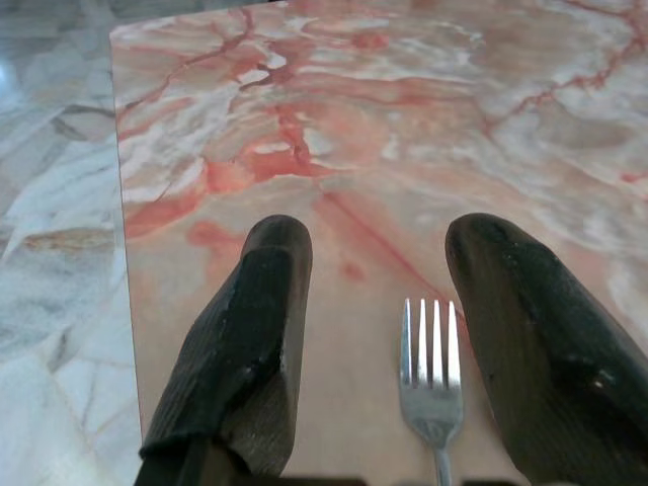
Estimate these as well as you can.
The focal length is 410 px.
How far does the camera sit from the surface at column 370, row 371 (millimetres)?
Along the camera's viewing axis, the surface at column 370, row 371 is 172mm out.

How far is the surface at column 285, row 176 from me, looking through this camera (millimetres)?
The image puts the surface at column 285, row 176 at a depth of 264mm.

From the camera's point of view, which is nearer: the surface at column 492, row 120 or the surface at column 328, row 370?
Depth-wise, of the surface at column 492, row 120 and the surface at column 328, row 370, the nearer is the surface at column 328, row 370.

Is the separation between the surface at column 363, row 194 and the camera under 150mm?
nope

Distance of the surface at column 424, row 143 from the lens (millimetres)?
As far as I can tell, the surface at column 424, row 143 is 291mm from the camera.

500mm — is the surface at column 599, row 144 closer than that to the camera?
yep

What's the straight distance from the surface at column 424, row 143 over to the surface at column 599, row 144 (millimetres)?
The surface at column 599, row 144 lies at a distance from the surface at column 424, row 143 of about 126mm.

